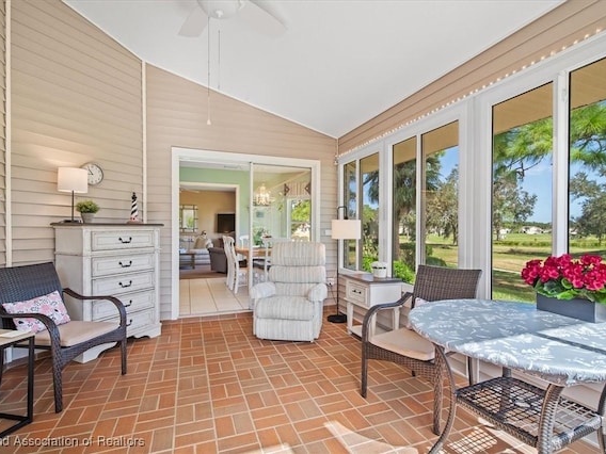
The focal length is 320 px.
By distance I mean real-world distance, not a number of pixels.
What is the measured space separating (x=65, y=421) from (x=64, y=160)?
2.50m

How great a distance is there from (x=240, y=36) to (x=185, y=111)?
1567 millimetres

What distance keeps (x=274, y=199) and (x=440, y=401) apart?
396 cm

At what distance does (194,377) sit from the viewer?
2719 millimetres

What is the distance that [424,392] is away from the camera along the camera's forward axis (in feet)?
8.36

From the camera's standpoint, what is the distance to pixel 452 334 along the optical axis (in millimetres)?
1573

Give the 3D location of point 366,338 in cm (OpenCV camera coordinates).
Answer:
(49, 87, 249)

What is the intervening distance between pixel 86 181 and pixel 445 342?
344cm

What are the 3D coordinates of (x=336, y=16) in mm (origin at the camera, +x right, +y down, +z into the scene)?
(282, -1785, 2681)

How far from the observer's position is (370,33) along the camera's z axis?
2.80 meters

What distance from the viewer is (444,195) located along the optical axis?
324 cm

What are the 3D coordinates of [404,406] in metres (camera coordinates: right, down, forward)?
(0.74, 1.32, 2.34)

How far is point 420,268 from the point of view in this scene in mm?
2900

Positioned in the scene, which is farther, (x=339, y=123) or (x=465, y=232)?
(x=339, y=123)

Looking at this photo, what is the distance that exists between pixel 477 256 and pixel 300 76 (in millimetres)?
2724

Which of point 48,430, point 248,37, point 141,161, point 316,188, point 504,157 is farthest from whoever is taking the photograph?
point 316,188

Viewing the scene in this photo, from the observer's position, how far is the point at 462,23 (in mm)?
2488

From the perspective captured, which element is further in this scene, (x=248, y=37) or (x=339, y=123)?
(x=339, y=123)

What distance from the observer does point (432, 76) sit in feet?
10.5

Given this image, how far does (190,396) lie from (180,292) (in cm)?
375

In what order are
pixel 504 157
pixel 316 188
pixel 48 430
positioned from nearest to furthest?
1. pixel 48 430
2. pixel 504 157
3. pixel 316 188

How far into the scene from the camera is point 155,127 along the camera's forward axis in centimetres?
419

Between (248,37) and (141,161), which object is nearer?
(248,37)
